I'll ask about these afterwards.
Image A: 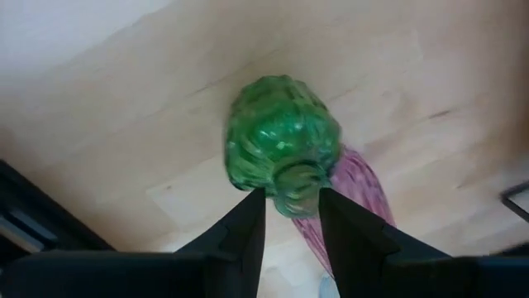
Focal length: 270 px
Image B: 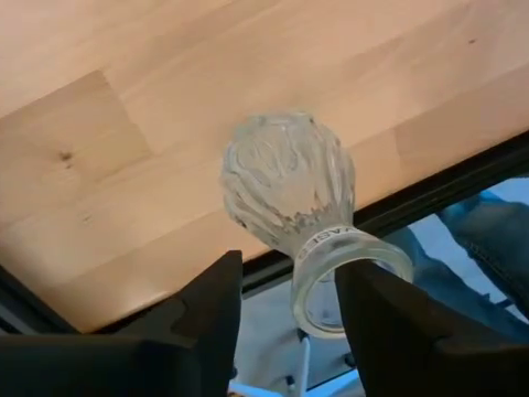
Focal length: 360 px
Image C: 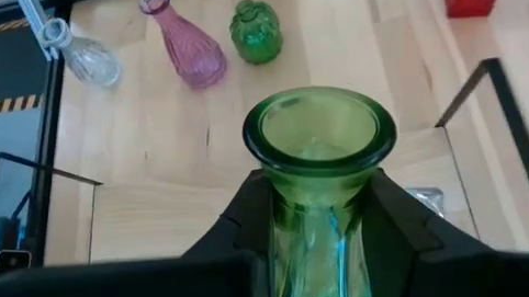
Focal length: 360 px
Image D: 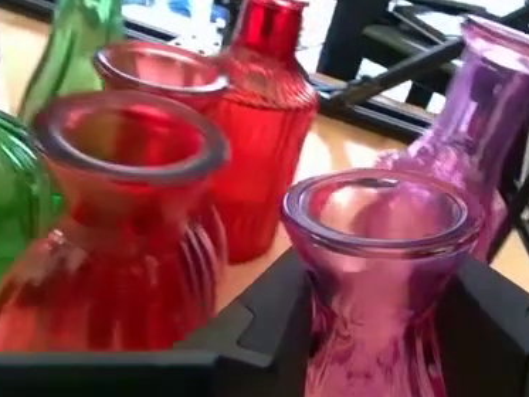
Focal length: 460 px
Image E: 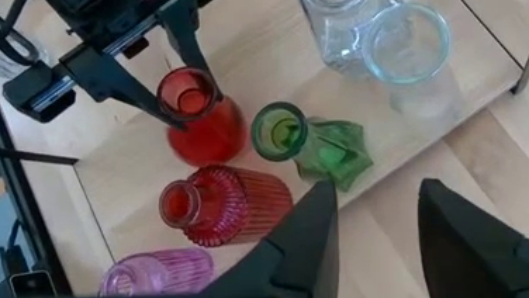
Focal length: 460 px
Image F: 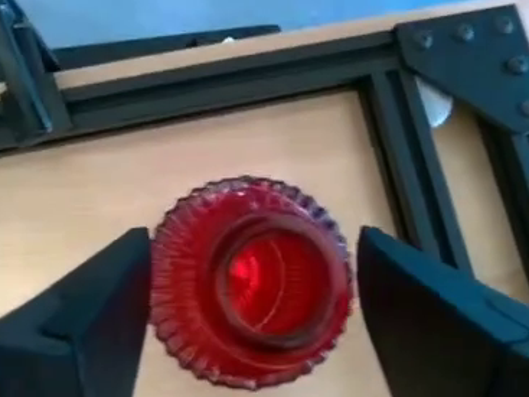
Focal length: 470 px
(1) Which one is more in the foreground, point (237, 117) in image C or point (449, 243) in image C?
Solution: Going with point (449, 243) in image C.
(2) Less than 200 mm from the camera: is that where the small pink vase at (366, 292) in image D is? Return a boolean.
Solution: true
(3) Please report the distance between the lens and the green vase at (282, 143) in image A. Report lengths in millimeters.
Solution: Its depth is about 126 mm.
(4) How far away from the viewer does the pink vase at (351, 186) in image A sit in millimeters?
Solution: Around 172 mm.
